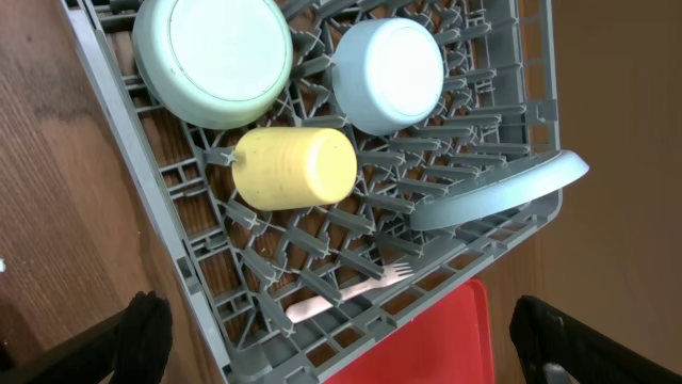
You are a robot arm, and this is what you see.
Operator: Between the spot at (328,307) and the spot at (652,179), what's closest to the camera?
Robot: the spot at (328,307)
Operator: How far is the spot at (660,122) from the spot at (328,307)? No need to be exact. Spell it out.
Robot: fifty centimetres
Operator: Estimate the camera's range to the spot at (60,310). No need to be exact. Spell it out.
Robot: twenty-nine centimetres
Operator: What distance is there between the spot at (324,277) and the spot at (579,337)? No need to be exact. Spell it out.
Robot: thirty-five centimetres
